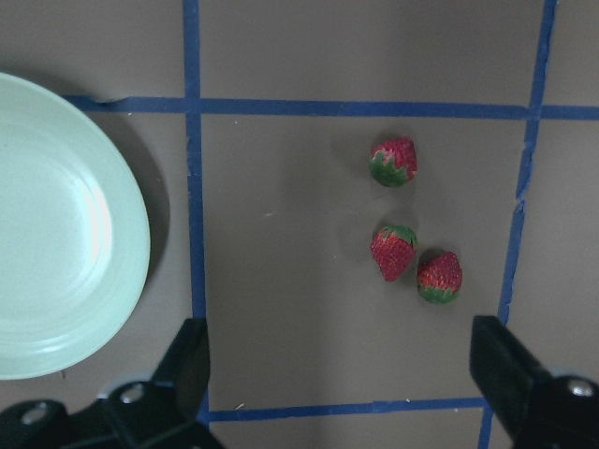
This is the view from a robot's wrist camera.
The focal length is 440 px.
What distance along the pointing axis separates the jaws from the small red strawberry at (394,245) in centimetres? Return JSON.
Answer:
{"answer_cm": 14.2}
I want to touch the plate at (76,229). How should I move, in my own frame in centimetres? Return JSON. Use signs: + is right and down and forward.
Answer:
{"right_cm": -16.8, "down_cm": -0.6, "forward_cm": 13.3}
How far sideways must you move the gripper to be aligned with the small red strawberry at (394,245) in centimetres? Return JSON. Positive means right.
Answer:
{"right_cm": 4.5}
